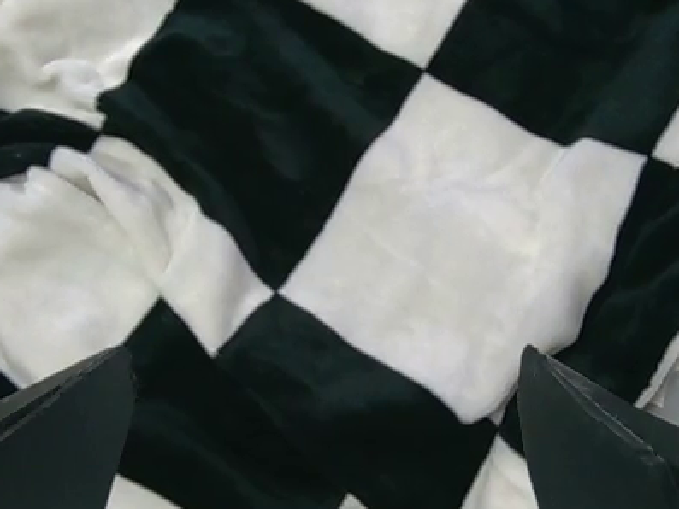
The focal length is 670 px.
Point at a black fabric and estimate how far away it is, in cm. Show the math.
Location: (257, 99)
Edge pixels: (191, 191), (314, 12)
Size in pixels = sqrt((314 - 191)^2 + (191 - 12)^2) = 217 px
Real size: about 12.6 cm
Depth = focal length * real size / size in pixels = 670 * 12.6 / 217 = 38.9 cm
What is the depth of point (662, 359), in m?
0.282
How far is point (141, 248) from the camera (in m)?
0.368
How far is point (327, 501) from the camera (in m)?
0.340
